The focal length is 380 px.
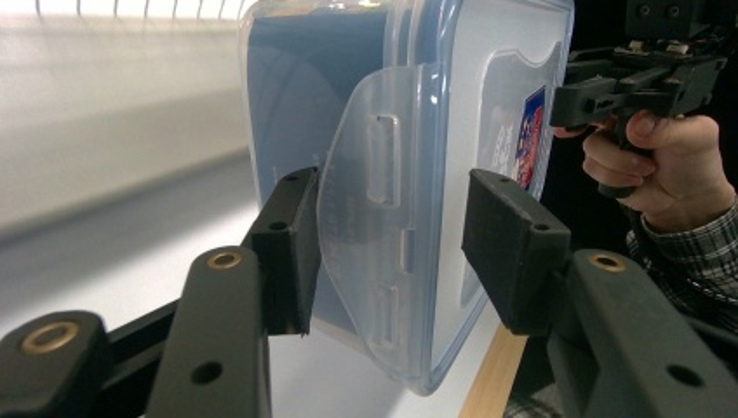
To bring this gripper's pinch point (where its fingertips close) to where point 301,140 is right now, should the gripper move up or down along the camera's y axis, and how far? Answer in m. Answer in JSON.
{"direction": "up", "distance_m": 0.027}

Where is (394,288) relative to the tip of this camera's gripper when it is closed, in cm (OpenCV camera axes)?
(-0.1, 2.6, 2.1)

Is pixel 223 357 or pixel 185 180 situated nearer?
pixel 223 357

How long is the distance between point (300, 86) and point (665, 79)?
0.233 meters

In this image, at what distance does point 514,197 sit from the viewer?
94 millimetres

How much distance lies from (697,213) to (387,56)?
313mm

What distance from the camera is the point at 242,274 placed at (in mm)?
72

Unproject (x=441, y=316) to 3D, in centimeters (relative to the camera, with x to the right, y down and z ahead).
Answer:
(2.9, 4.4, 15.5)

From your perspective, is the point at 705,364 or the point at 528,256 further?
the point at 528,256

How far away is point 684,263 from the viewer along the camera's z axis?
317mm

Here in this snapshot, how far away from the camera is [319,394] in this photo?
0.770 feet

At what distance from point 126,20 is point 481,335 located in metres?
0.413

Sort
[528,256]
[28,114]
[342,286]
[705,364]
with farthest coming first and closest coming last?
[28,114], [342,286], [528,256], [705,364]

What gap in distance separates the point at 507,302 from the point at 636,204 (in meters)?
0.276

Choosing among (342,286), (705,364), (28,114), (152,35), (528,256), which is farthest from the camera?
(152,35)

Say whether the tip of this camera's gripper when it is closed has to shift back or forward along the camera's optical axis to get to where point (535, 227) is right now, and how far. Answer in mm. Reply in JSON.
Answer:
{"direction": "back", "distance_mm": 29}

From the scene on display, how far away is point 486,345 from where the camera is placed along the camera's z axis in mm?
342

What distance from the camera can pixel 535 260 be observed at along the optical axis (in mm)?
82

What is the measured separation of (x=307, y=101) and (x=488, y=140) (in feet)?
0.282

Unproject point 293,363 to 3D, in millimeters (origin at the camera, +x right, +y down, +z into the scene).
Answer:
(-48, 97, 237)

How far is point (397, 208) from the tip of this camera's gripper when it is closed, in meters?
0.006

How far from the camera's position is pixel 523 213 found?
0.284 feet

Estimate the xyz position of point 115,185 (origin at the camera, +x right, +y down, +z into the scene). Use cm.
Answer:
(-15.3, -1.4, 22.7)

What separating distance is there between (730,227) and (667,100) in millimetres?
154

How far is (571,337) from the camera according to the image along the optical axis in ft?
0.247

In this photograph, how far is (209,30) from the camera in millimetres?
366
